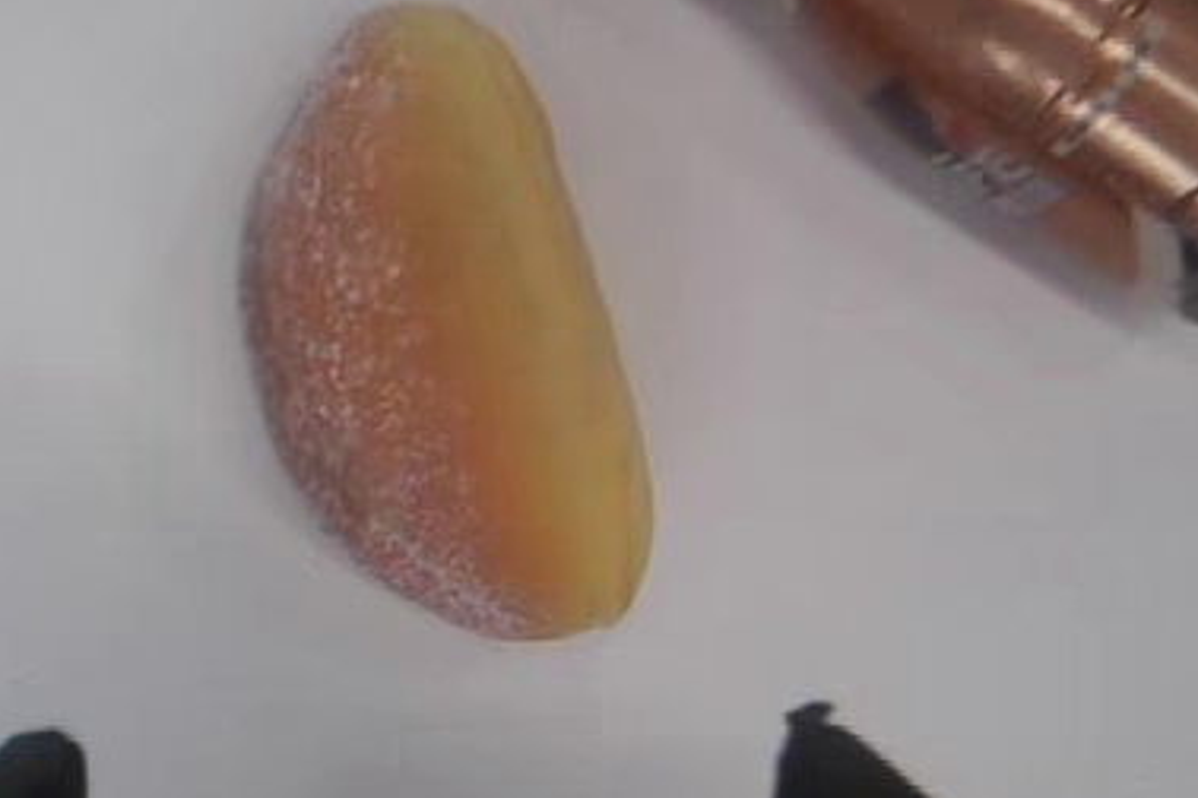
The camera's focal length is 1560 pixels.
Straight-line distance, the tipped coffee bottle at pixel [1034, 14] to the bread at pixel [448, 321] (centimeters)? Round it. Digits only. 12
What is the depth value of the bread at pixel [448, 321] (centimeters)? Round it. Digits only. 25
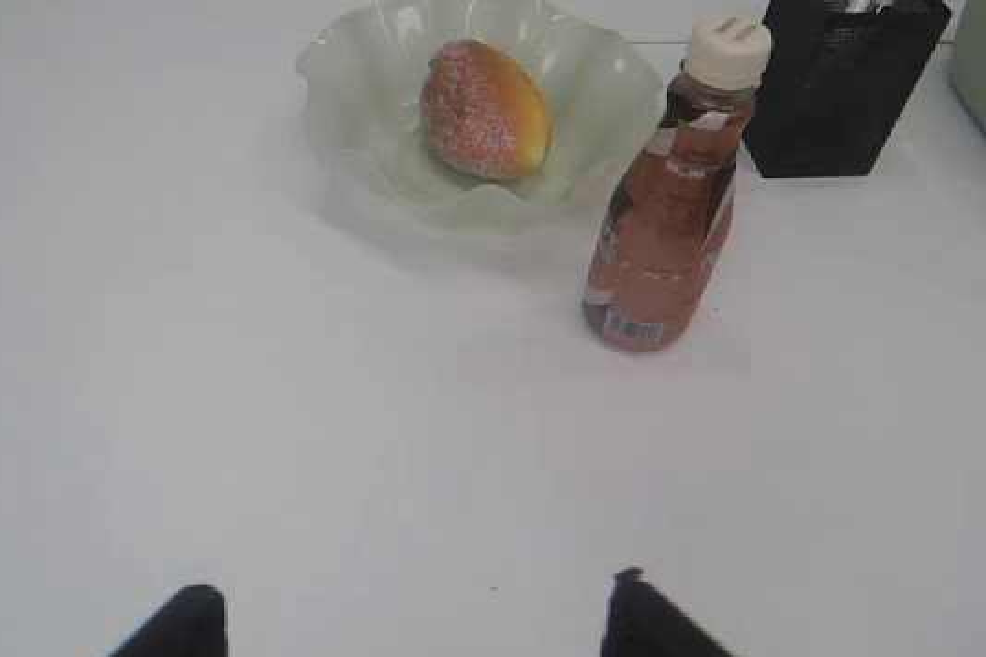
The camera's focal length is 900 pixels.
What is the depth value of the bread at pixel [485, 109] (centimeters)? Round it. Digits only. 50
